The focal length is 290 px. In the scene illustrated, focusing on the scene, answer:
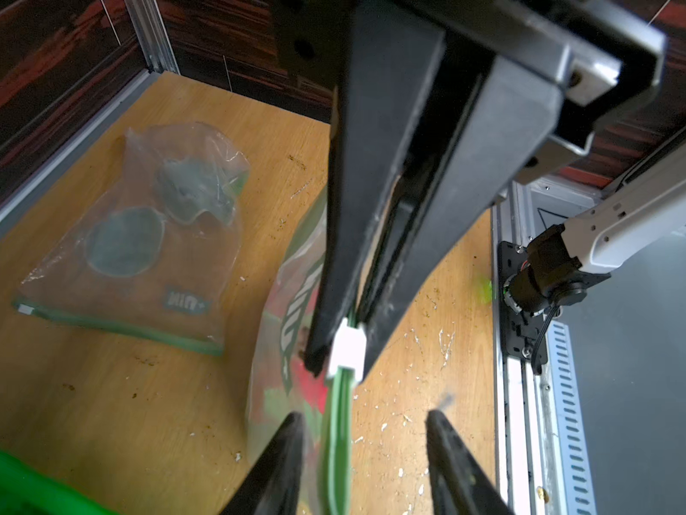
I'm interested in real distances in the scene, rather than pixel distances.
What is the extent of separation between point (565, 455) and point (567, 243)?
268mm

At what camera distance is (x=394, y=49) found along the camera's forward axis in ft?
0.201

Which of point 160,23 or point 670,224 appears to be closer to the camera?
point 670,224

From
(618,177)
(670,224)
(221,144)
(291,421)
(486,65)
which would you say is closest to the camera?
(486,65)

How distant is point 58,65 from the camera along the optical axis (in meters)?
0.458

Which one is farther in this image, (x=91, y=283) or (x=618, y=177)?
(x=618, y=177)

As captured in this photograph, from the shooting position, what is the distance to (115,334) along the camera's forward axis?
0.371 metres

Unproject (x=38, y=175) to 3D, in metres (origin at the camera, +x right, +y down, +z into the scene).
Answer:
(-0.456, -0.115, 0.460)

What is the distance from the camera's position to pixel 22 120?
432 millimetres

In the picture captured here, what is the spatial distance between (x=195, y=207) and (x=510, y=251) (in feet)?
1.734

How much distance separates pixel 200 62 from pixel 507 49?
73.2 cm

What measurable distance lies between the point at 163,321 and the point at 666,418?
742 mm

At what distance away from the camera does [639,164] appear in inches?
22.30

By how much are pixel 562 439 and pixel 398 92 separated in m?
0.506

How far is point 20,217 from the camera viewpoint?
0.425m

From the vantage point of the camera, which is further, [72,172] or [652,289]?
[652,289]

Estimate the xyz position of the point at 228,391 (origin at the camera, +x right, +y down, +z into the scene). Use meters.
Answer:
(-0.138, 0.153, 0.358)

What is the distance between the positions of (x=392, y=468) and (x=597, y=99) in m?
0.387

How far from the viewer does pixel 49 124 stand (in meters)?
0.470

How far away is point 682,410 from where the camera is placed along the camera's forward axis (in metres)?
0.419

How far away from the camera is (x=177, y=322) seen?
384mm

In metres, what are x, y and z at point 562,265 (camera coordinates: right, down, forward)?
(0.279, 0.010, 0.351)

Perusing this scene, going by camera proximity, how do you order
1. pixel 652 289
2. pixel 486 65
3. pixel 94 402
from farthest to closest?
pixel 652 289 > pixel 94 402 > pixel 486 65
